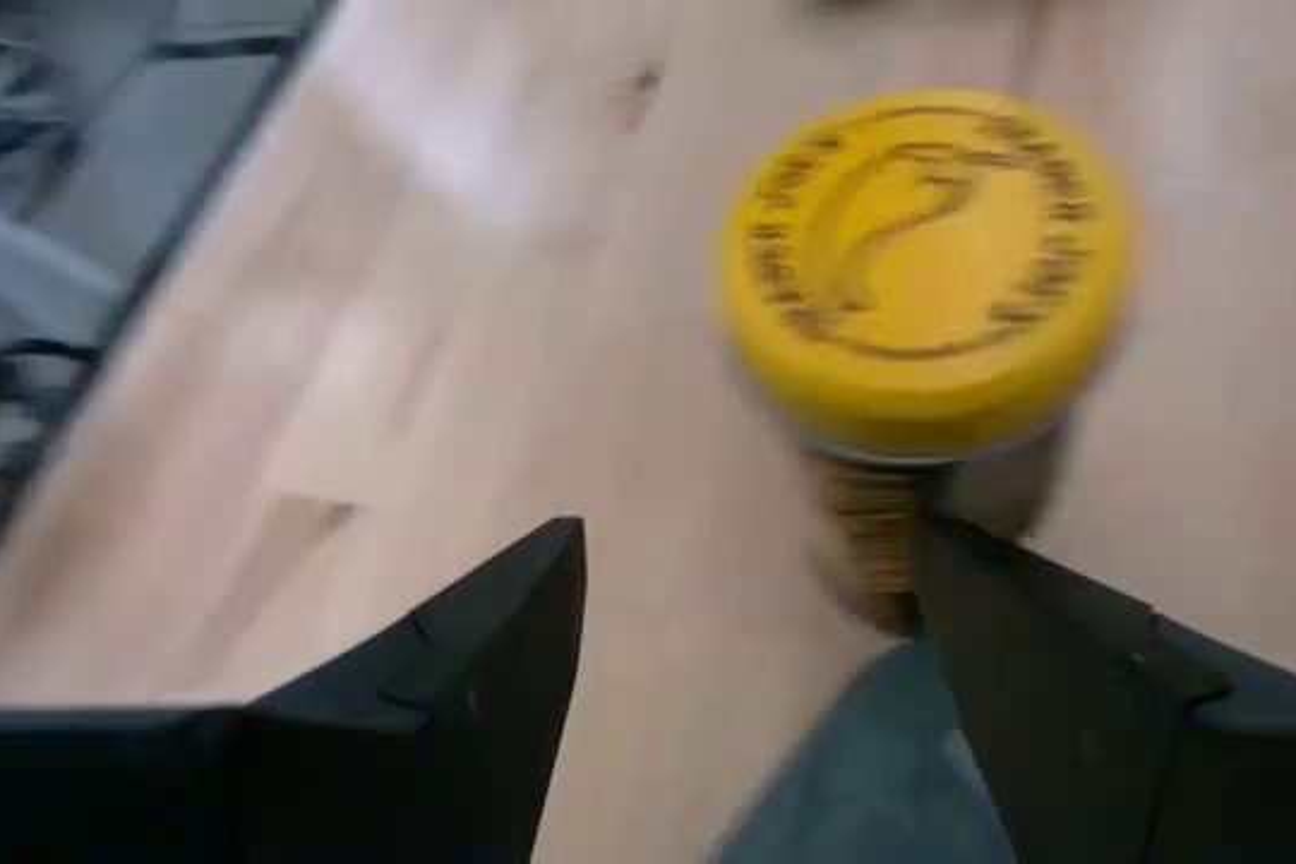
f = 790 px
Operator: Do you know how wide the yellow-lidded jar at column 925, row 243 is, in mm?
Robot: 44 mm
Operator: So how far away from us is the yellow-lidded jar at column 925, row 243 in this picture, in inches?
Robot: 3.3 in
